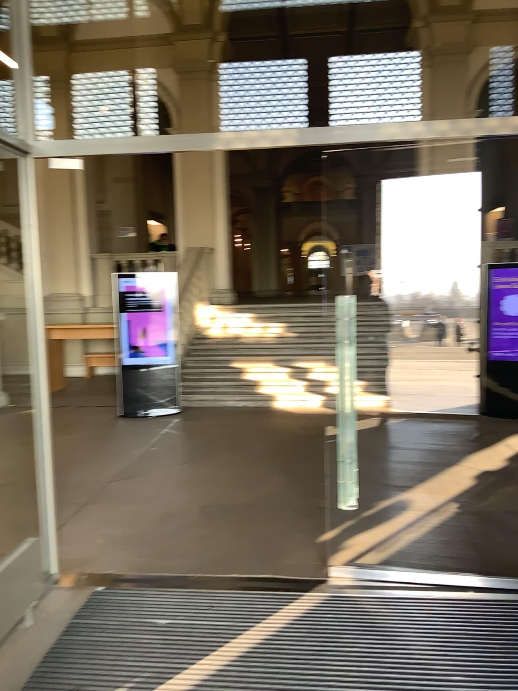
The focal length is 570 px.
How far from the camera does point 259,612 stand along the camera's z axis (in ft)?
9.10

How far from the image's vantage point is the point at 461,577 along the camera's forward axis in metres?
3.02

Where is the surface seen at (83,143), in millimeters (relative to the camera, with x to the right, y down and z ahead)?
(-895, -1000, 2945)

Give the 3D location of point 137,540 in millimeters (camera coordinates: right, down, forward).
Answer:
(-754, 1266, 3596)

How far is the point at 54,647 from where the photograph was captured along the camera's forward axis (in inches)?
99.8

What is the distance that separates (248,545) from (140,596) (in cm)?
77

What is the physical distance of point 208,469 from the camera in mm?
4980

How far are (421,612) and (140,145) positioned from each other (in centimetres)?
271

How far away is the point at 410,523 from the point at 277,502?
0.96 meters

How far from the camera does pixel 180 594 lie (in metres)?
2.96

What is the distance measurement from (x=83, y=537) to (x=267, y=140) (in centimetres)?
264

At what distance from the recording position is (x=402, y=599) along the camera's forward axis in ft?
9.37

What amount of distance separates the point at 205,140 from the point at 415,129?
106cm

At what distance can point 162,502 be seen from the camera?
4223 millimetres

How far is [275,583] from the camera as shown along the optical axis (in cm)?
305

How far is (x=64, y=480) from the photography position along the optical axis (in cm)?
466

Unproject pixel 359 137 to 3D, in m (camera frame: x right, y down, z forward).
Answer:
(0.48, -0.95, 2.73)
